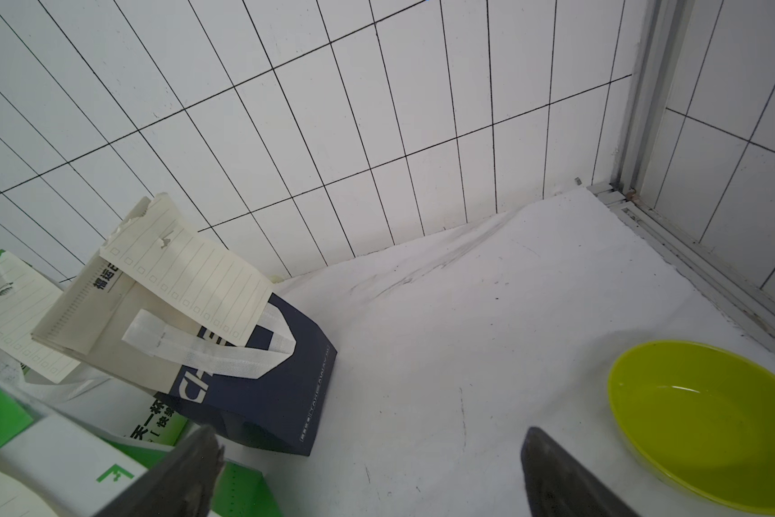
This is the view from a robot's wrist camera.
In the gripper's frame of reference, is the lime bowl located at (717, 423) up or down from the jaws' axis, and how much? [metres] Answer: Down: 0.121 m.
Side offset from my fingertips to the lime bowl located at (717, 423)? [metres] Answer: Right: 0.276 m.
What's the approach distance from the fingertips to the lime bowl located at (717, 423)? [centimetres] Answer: 10.4 cm.
